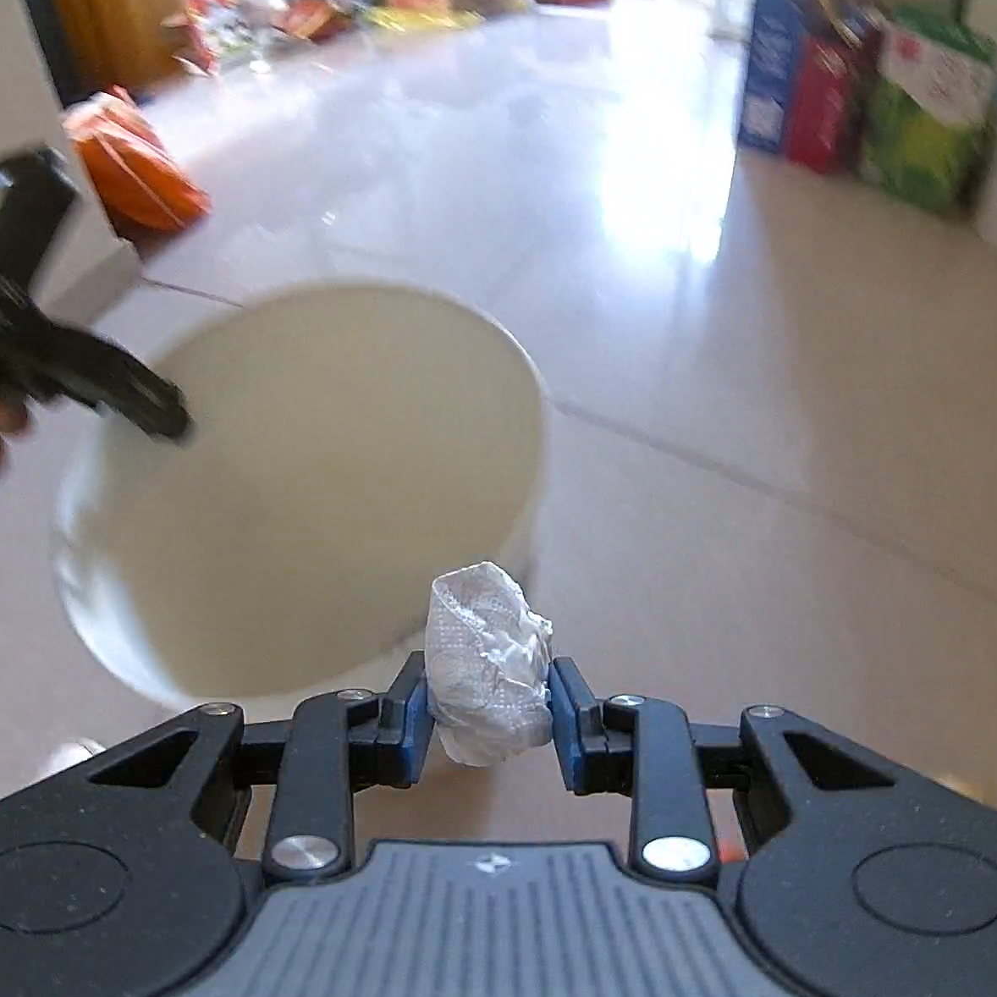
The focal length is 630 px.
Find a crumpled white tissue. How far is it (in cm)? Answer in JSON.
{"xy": [487, 663], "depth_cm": 11.5}
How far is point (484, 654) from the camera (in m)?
0.116
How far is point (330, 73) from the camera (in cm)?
129.3
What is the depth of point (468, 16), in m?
1.477
